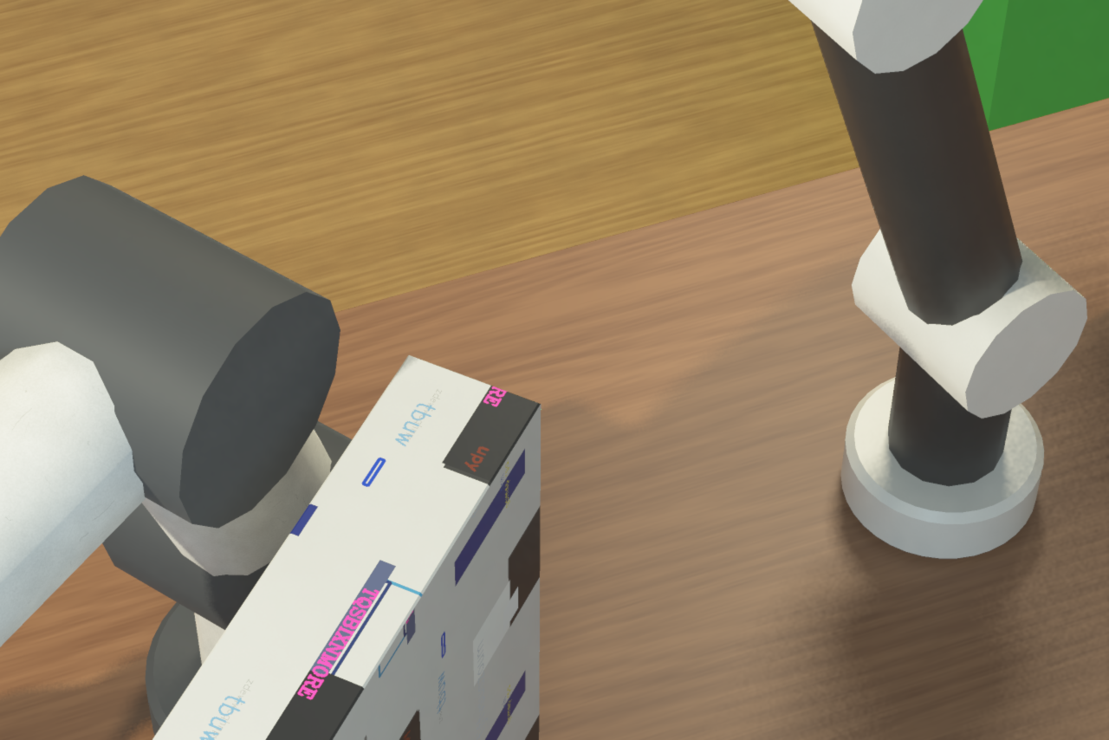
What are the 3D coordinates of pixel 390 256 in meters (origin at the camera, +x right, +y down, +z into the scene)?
(-0.133, -0.092, 2.442)

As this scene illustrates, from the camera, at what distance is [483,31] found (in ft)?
8.58

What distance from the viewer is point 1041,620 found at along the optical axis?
56.27 inches

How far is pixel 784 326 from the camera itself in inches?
60.97

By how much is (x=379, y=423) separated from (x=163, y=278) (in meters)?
0.10

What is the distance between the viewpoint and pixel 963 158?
4.043ft

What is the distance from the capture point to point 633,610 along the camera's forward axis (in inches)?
56.36

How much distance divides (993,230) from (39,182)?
1354mm

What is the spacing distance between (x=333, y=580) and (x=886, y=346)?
1.769 ft

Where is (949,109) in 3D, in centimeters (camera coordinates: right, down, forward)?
(15.8, -10.4, 120.1)

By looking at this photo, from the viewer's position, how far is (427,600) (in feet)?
3.53

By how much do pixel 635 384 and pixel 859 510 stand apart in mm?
139

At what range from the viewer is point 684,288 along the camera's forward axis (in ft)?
5.13

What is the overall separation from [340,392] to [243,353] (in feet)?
1.44

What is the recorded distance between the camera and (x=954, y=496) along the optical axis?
1433 millimetres

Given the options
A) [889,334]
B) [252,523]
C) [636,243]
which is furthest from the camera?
[636,243]

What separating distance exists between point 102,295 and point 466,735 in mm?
235

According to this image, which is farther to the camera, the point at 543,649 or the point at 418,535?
the point at 543,649

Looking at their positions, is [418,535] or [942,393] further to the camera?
[942,393]

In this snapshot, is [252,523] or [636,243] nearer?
[252,523]

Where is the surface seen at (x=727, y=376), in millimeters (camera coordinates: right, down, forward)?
(88, 3, 1526)

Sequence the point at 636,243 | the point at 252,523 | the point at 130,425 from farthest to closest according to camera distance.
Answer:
1. the point at 636,243
2. the point at 252,523
3. the point at 130,425

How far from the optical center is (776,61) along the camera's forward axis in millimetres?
2593
